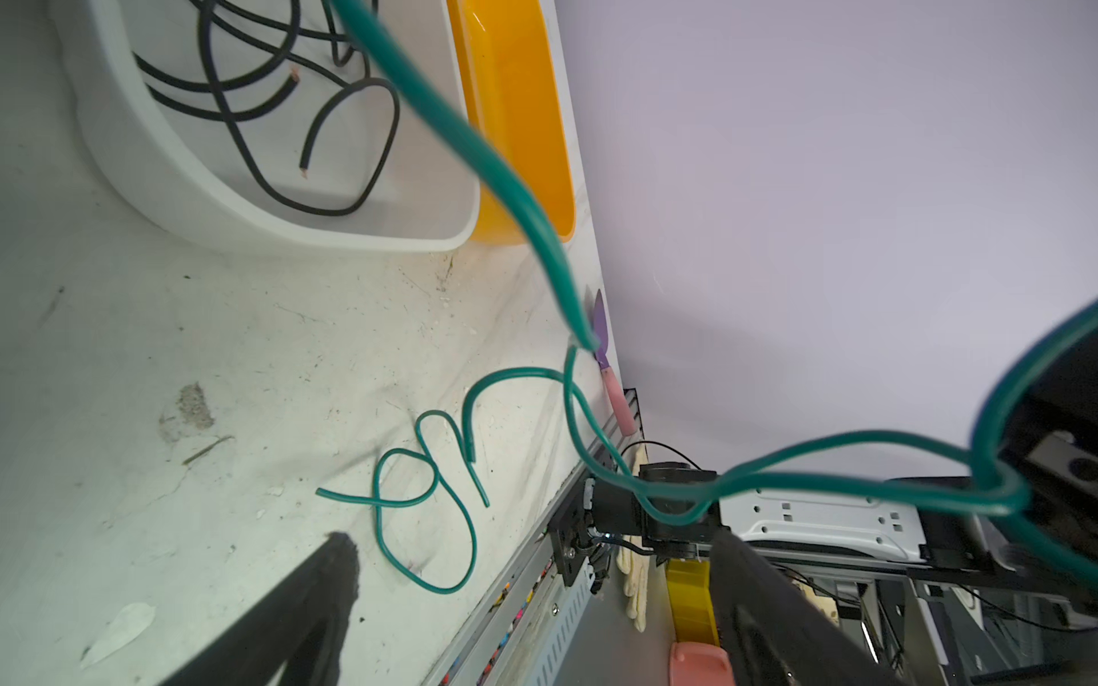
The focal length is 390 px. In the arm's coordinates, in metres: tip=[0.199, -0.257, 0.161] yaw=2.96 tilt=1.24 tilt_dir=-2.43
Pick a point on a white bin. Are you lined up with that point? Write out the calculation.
White bin: at (178, 196)
Where the gripper would land if it went straight down: (225, 536)
Error right in the picture ≈ -0.059 m
Error up in the picture ≈ 0.097 m
Picture right, in the arm's axes = (cos(yaw), sin(yaw)) = (cos(2.96), sin(2.96)) = (-0.984, 0.181)
Picture up, in the arm's axes = (-sin(yaw), cos(yaw)) = (-0.181, -0.984)
Move = error right × picture right + error up × picture up = -0.059 × (-0.984, 0.181) + 0.097 × (-0.181, -0.984) = (0.040, -0.106) m
Target = tip + move = (0.199, -0.257) + (0.040, -0.106) = (0.239, -0.363) m
Distance to move = √(0.040² + (-0.106)²) = 0.113 m
Lined up (within 0.02 m)? 0.113 ≥ 0.02, so no
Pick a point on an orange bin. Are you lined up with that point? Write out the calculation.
Orange bin: at (510, 119)
Where the gripper would land if it went straight down: (225, 536)
Error right in the picture ≈ 0.161 m
Error up in the picture ≈ 0.358 m
Picture right, in the arm's axes = (cos(yaw), sin(yaw)) = (cos(2.96), sin(2.96)) = (-0.984, 0.181)
Picture up, in the arm's axes = (-sin(yaw), cos(yaw)) = (-0.181, -0.984)
Move = error right × picture right + error up × picture up = 0.161 × (-0.984, 0.181) + 0.358 × (-0.181, -0.984) = (-0.223, -0.323) m
Target = tip + move = (0.199, -0.257) + (-0.223, -0.323) = (-0.024, -0.580) m
Distance to move = √((-0.223)² + (-0.323)²) = 0.393 m
Lined up (within 0.02 m)? 0.393 ≥ 0.02, so no
